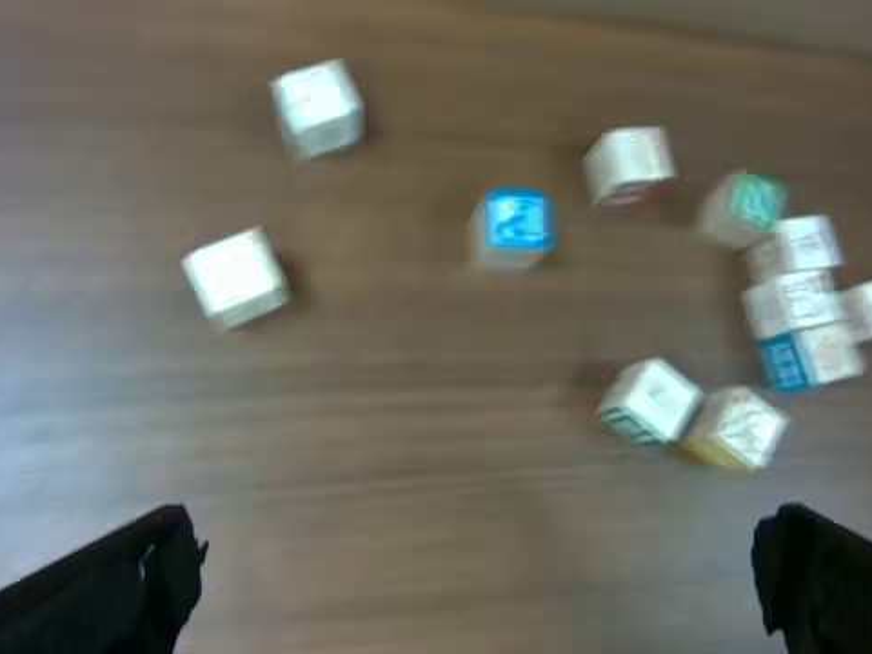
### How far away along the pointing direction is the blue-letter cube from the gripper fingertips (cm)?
20.7

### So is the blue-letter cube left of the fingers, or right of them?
right

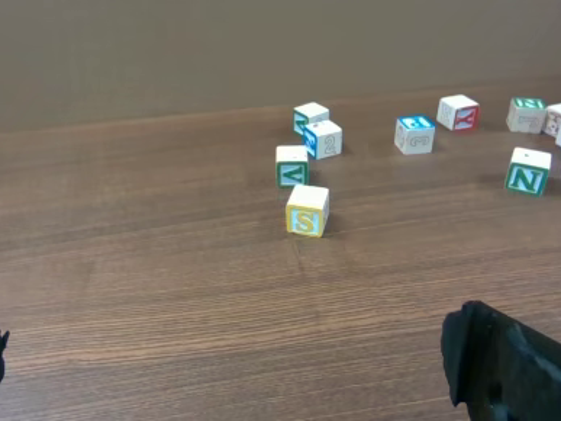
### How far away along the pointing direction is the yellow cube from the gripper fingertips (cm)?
25.2

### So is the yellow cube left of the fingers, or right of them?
right

